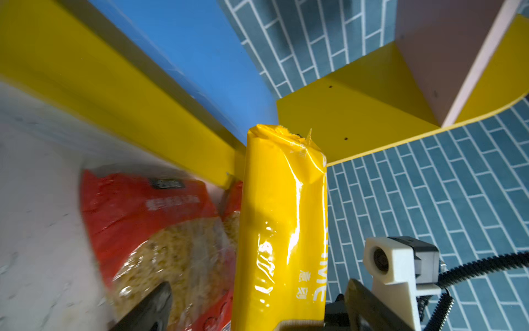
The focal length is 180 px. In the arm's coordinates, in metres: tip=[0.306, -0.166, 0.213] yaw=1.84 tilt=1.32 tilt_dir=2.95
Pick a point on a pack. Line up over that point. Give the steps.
Pack: pixel (280, 214)
Spot straight below the gripper: (69, 301)
Gap right in the image ≈ 0.008 m
Gap up in the image ≈ 0.038 m
Image right, in the arm's axes = (cos(yaw), sin(yaw)) = (cos(1.84), sin(1.84)) = (-0.266, 0.964)
Image up, in the arm's axes = (-sin(yaw), cos(yaw)) = (-0.964, -0.266)
Move = gap right * image right + gap up * image up = 0.008 * (-0.266, 0.964) + 0.038 * (-0.964, -0.266) = (-0.039, -0.002) m
New position = tip + move = (0.306, -0.166) + (-0.039, -0.002) = (0.267, -0.168) m
Length of the move = sqrt((-0.039)^2 + (-0.002)^2) = 0.039 m
Lined up to begin with (within 0.02 m)? 0.039 >= 0.02, so no
